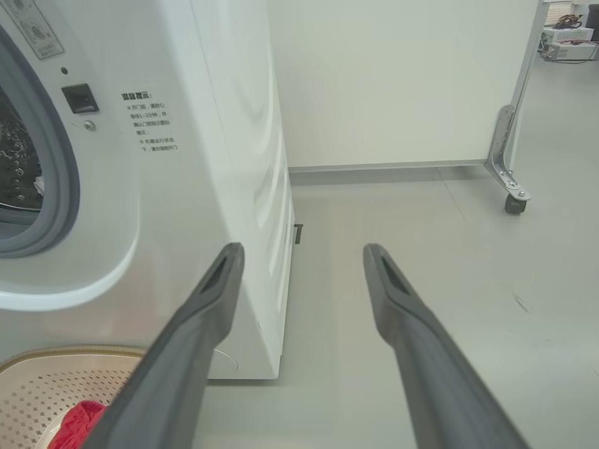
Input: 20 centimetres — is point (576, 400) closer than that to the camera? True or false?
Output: false
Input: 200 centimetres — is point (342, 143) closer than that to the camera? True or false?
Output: true
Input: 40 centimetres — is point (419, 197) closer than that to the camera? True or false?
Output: false
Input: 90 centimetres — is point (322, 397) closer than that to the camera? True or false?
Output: true
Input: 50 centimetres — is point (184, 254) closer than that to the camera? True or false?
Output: true
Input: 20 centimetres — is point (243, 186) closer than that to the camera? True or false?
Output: false
